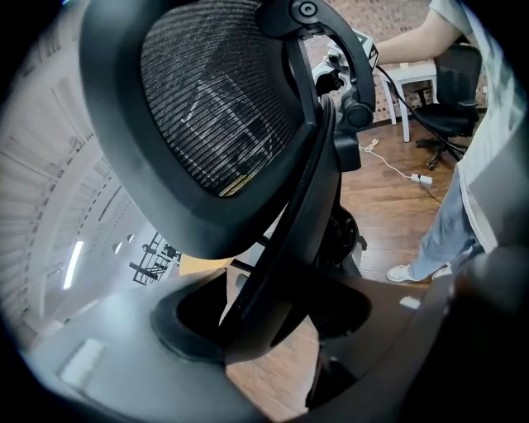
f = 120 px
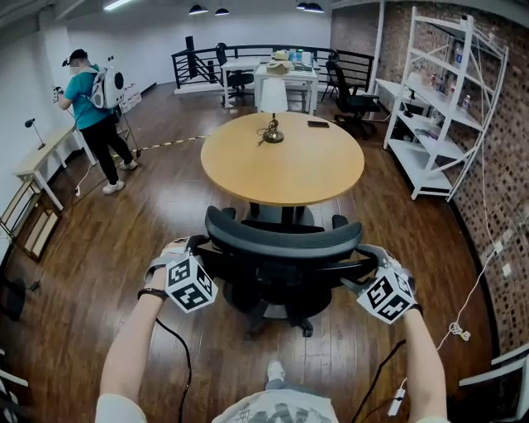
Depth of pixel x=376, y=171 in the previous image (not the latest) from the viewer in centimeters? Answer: around 109.6 centimeters
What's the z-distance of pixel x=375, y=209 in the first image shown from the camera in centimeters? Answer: around 94.8 centimeters
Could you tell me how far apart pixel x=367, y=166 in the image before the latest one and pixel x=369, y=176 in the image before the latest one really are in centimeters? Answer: around 15.6 centimeters
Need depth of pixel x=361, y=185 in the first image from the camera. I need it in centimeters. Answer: around 115.7 centimeters
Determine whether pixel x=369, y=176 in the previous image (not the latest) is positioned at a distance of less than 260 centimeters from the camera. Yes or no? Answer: yes
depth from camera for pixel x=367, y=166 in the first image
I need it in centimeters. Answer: around 120.6 centimeters
